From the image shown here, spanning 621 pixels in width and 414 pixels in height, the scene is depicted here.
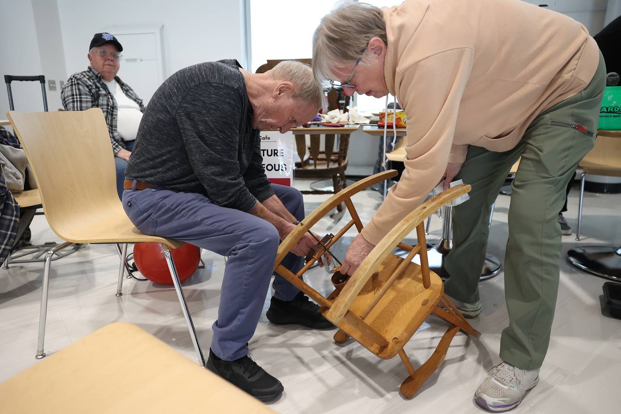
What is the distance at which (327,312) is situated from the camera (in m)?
1.06

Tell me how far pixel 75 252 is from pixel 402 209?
231cm

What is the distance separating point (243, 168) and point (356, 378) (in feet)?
2.83

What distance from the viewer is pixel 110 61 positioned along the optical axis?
283cm

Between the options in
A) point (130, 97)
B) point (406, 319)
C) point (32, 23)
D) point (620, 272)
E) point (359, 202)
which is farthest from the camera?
point (32, 23)

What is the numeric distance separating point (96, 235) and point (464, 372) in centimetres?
139

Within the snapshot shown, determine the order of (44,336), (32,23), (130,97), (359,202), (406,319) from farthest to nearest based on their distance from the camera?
(32,23), (359,202), (130,97), (44,336), (406,319)

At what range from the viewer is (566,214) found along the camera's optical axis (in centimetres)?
333

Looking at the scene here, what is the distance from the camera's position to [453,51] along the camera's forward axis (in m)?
1.05

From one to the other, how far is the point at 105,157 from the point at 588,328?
2.22m

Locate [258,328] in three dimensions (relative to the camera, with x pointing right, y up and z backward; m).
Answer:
(-0.22, -0.52, -1.74)

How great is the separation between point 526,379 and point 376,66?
3.54 ft

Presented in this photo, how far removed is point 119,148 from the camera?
9.03 feet

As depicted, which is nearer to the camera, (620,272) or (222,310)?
(222,310)

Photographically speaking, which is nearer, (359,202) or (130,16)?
(359,202)

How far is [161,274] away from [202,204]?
34.1 inches

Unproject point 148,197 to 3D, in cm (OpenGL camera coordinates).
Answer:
(-56, 3, -141)

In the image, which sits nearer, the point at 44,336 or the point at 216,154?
the point at 216,154

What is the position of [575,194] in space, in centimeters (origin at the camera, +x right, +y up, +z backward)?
(260, 12, -401)

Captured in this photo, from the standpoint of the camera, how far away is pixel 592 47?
4.05 feet

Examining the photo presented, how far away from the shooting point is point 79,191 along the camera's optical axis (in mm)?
1694

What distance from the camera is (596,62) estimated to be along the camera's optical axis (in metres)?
1.24

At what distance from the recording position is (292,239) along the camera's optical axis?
1.35 m
